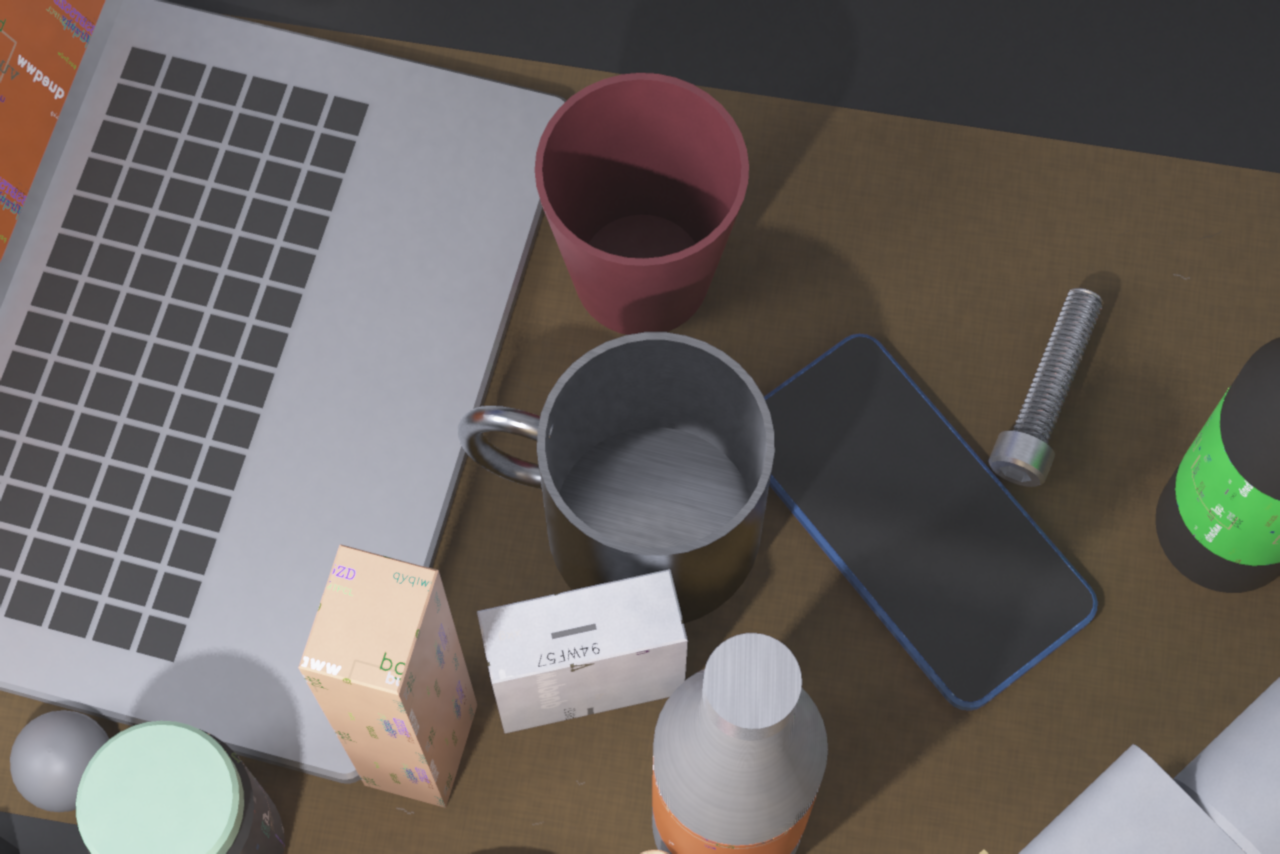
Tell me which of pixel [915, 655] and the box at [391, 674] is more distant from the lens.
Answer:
Pixel [915, 655].
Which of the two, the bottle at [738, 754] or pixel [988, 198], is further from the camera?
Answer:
Pixel [988, 198].
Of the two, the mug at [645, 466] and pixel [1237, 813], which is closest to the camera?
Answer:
Pixel [1237, 813].
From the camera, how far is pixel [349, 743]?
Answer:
~85.1 centimetres.
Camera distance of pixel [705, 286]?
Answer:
~96.9 centimetres.
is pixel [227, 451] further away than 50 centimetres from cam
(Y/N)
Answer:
Y.
